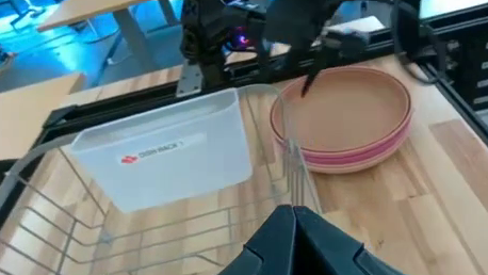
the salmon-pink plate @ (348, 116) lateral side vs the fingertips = right
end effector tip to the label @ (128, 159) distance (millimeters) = 326
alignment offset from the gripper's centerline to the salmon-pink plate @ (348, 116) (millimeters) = right by 116, then down by 54
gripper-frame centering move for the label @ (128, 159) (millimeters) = left by 162, then down by 76
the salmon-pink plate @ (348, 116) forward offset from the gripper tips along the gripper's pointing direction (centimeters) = 39.9
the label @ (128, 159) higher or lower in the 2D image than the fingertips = higher
